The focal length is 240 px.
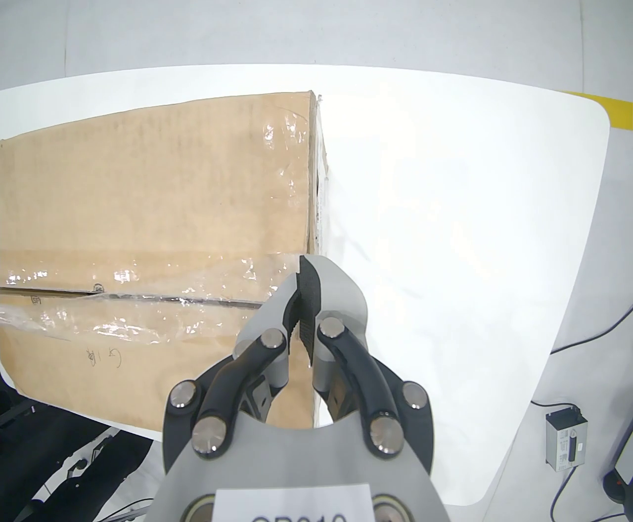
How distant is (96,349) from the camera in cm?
18.1

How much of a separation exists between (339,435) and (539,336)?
0.381 m

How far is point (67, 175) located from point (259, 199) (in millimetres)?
145

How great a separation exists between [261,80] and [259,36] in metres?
0.795

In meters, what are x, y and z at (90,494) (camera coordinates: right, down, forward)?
(-0.633, 0.671, 0.645)

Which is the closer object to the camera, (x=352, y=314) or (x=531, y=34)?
(x=352, y=314)

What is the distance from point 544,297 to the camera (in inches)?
11.15

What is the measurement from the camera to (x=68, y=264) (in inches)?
6.51

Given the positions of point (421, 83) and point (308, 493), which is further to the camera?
point (421, 83)

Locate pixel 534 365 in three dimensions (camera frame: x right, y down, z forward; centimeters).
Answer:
(30.5, 13.4, 30.1)

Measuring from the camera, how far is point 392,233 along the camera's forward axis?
0.292 metres

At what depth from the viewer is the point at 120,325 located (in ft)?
0.513

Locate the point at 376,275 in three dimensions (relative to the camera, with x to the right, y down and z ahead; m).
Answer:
(0.087, 0.016, 0.305)

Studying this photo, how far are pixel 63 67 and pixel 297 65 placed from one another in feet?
4.525

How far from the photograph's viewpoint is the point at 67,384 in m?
0.195

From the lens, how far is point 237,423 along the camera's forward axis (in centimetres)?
6.2

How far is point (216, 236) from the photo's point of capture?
0.472ft

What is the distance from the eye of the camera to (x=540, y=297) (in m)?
0.284

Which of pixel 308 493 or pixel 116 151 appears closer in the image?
pixel 308 493

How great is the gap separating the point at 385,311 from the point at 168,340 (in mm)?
247

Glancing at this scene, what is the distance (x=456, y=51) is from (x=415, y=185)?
2.793 ft

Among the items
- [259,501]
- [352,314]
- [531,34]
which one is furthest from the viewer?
[531,34]

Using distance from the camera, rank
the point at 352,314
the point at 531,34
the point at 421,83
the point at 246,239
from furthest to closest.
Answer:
the point at 531,34
the point at 421,83
the point at 246,239
the point at 352,314
